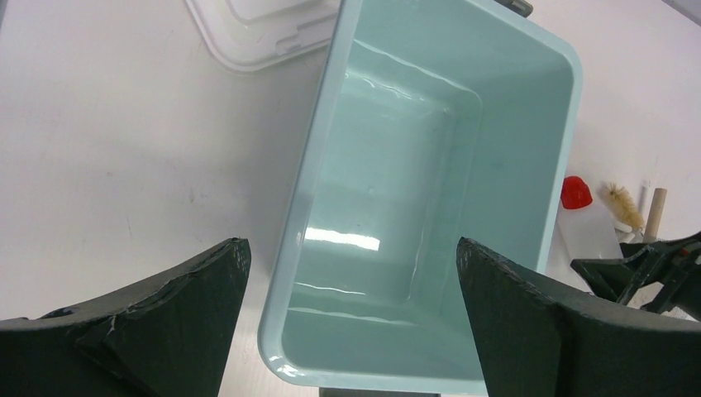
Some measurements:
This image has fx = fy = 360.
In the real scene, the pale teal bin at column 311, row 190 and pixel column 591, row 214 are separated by 44.1 centimetres, point to point.
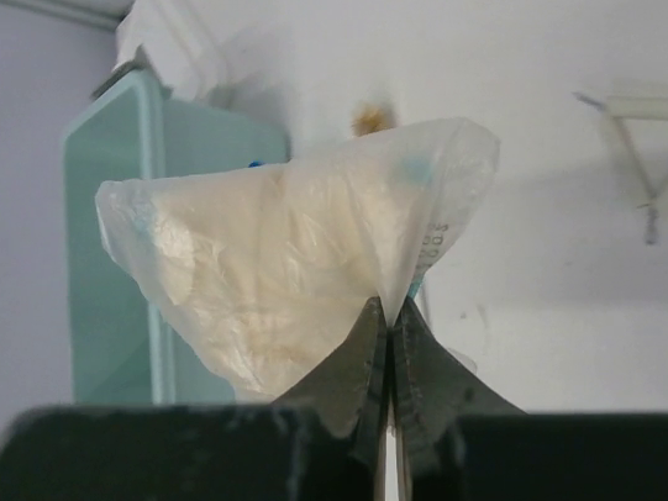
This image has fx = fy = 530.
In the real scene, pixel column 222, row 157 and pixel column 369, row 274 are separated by 33.7 centimetres, point to point.
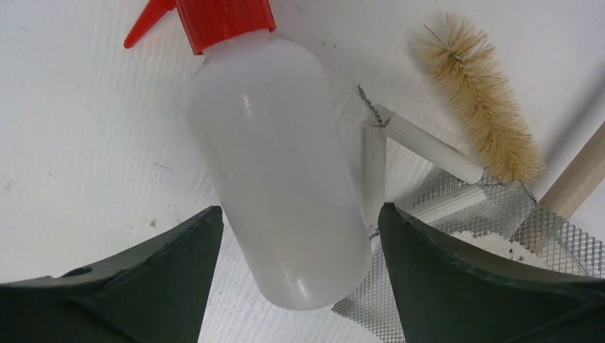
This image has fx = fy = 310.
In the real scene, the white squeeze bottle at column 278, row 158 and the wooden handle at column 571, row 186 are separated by 15.2 centimetres, point to point.
